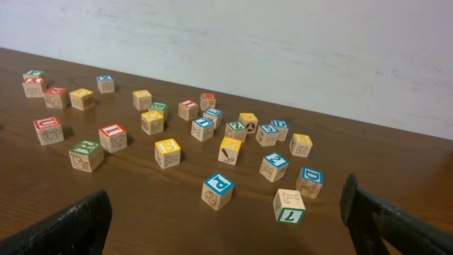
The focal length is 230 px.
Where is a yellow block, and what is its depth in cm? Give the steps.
Location: (230, 144)
Edge pixels: (222, 142), (240, 145)
Span in the image = √((240 − 222)² + (145 − 142)²) = 18 px
Physical span ≈ 3.0 cm
Depth = focal length × physical span ÷ span in the image = 230 × 3.0 ÷ 18 = 38.3 cm
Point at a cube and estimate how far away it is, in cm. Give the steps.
Location: (47, 126)
Edge pixels: (46, 118), (52, 143)
Span in the image = √((52 − 46)² + (143 − 118)²) = 26 px
Physical span ≈ 3.9 cm
Depth = focal length × physical span ÷ span in the image = 230 × 3.9 ÷ 26 = 34.5 cm
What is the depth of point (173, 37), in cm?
57.8
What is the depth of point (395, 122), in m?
0.606
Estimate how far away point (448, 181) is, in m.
0.444
